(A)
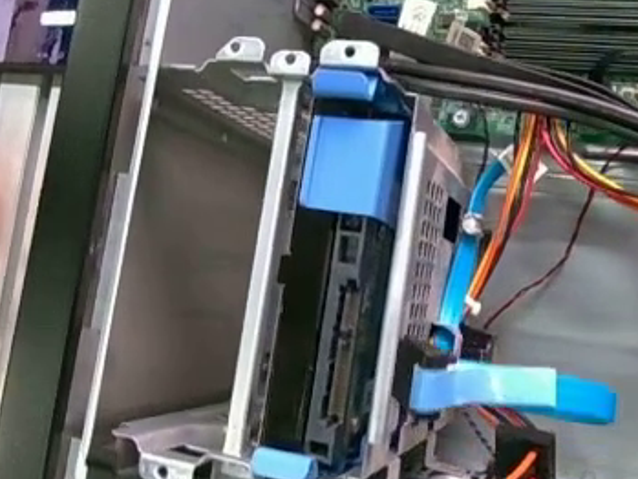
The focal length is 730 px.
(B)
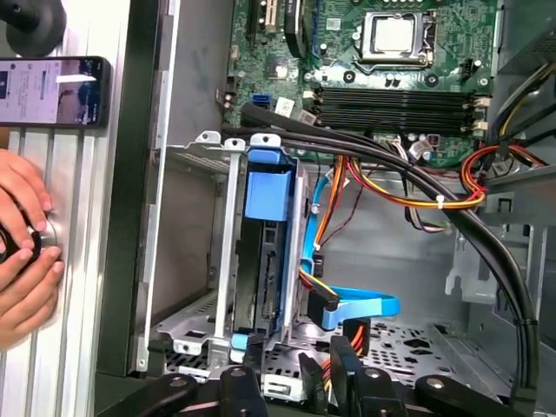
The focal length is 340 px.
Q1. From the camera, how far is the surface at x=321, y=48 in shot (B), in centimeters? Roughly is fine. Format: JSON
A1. {"answer_cm": 32}

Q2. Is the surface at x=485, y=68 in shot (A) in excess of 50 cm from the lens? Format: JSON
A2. {"answer": false}

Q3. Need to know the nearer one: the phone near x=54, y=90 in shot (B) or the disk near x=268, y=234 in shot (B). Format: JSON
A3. {"answer": "disk"}

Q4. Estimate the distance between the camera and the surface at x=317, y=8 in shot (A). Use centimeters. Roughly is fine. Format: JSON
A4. {"answer_cm": 35}

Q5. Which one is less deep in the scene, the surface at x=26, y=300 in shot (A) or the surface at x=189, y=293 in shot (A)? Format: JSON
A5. {"answer": "surface at x=26, y=300 in shot (A)"}

